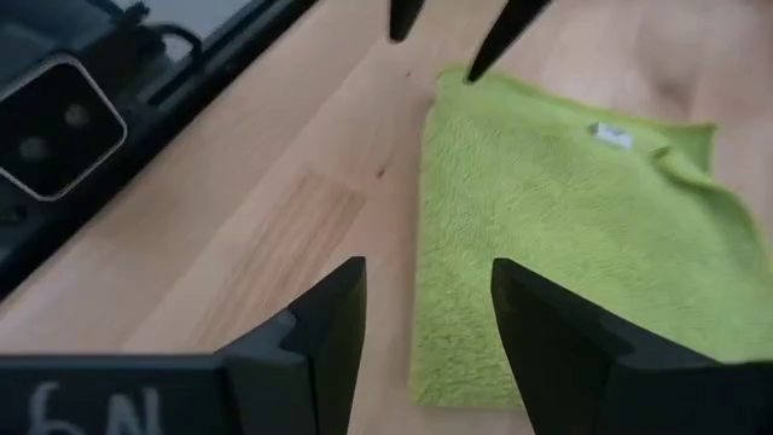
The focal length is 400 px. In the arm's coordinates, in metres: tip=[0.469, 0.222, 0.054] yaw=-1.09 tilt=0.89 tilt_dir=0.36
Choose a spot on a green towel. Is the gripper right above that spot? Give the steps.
Green towel: pixel (608, 212)
Going straight down, the gripper lands at: (392, 336)
Offset right in the image: about 0.103 m
Offset up in the image: about 0.059 m
Image right, in the arm's axes = (cos(yaw), sin(yaw)) = (cos(-1.09), sin(-1.09)) = (0.462, -0.887)
Image up, in the arm's axes = (-sin(yaw), cos(yaw)) = (0.887, 0.462)
Move = offset right * image right + offset up * image up = 0.103 * (0.462, -0.887) + 0.059 * (0.887, 0.462) = (0.100, -0.064) m
New position = tip + move = (0.469, 0.222) + (0.100, -0.064) = (0.569, 0.158) m
Length of the move = sqrt(0.100^2 + (-0.064)^2) = 0.119 m
Lined up (within 0.02 m)? 0.119 >= 0.02, so no
